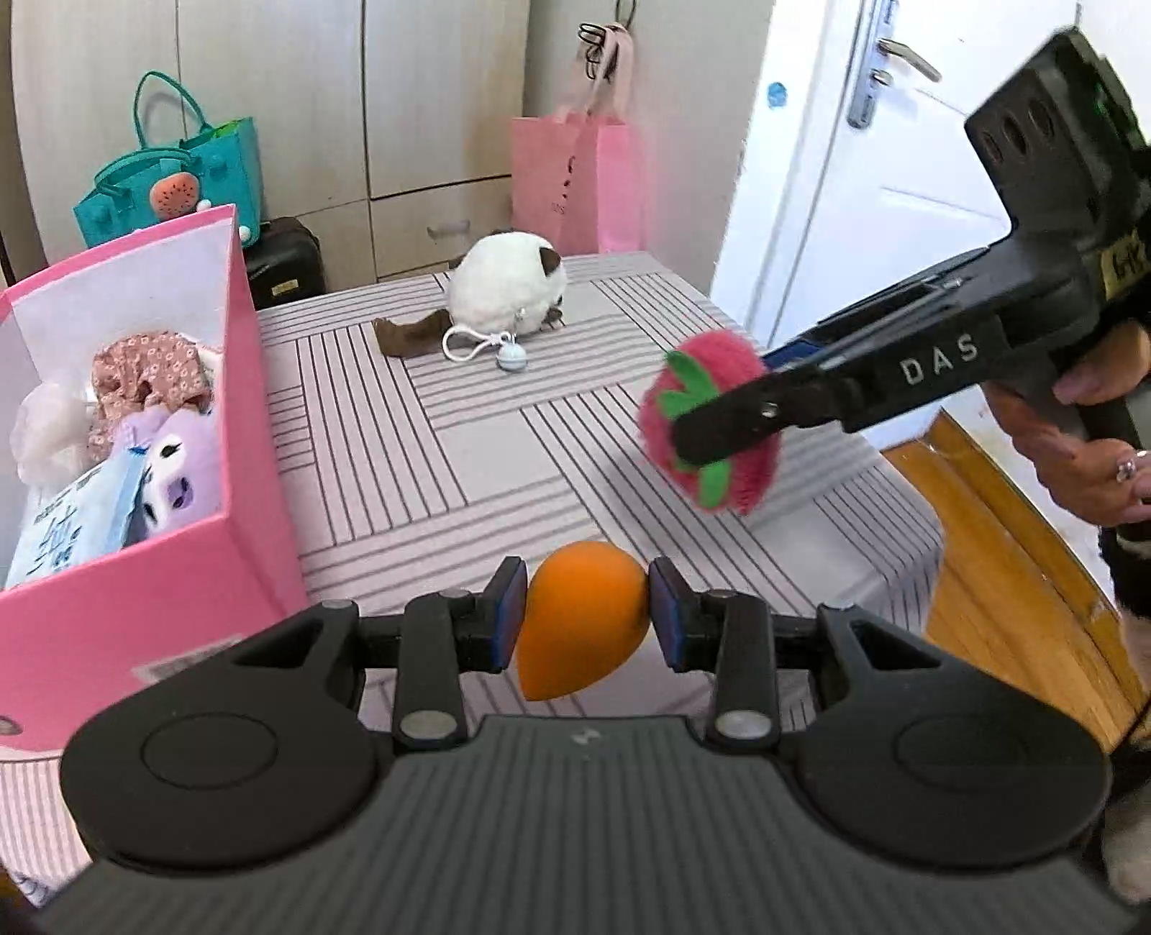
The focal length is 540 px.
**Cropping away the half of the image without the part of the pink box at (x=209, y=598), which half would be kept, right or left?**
Left

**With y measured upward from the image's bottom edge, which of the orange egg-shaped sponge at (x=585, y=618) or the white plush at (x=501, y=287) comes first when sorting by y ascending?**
The orange egg-shaped sponge

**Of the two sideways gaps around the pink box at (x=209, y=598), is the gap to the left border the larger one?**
No

